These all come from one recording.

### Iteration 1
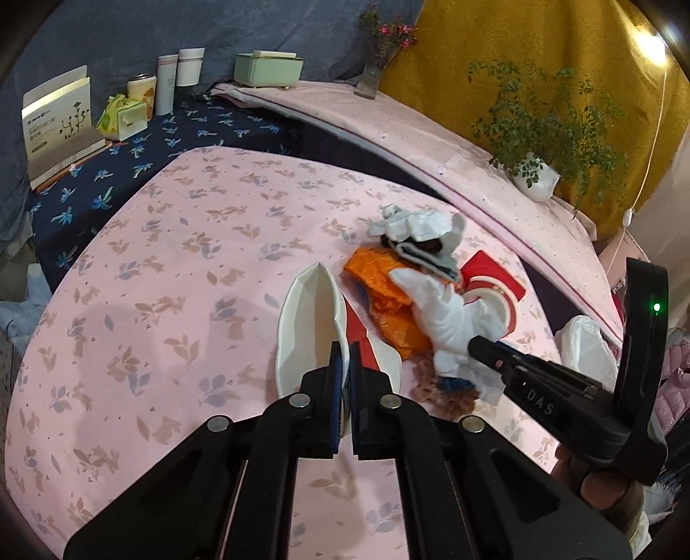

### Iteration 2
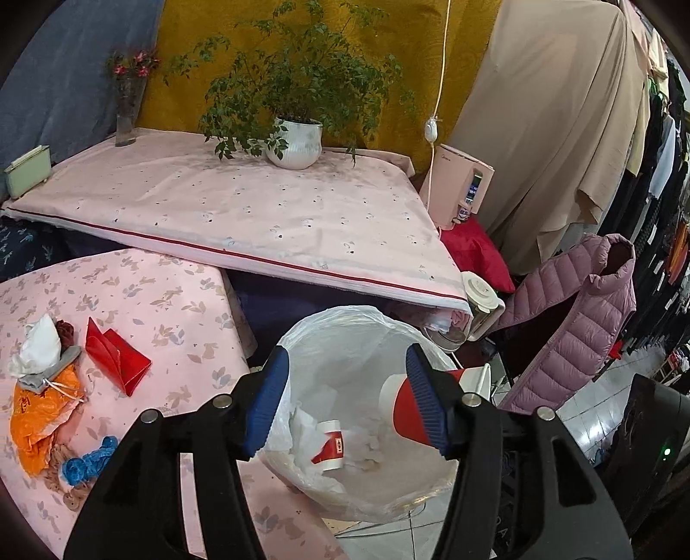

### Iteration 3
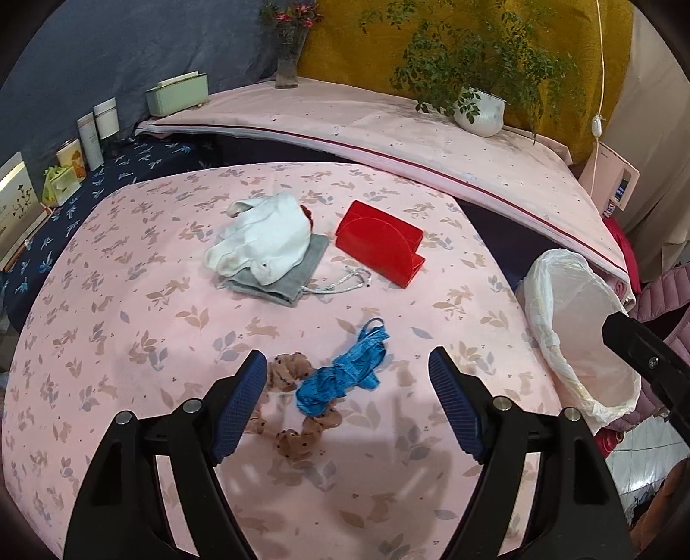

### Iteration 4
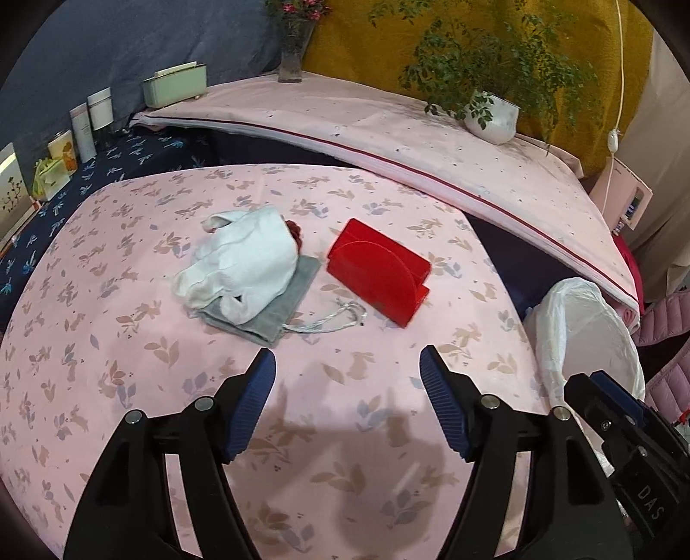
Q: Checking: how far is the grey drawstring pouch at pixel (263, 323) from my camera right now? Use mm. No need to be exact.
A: about 187 millimeters
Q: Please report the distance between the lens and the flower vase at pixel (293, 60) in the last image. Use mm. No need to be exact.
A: about 745 millimeters
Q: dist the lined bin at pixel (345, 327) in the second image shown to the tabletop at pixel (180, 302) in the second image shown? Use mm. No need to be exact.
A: about 227 millimeters
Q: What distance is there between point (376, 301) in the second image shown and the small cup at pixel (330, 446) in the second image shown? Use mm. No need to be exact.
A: about 252 millimeters
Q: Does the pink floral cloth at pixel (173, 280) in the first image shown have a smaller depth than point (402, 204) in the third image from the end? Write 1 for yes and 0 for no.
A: 1
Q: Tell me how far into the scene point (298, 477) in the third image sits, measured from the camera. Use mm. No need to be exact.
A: about 138 millimeters
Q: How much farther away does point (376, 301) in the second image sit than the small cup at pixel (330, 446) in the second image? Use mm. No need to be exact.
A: about 89 millimeters
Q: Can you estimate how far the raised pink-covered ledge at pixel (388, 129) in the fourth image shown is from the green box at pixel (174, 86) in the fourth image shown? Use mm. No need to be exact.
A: about 633 millimeters
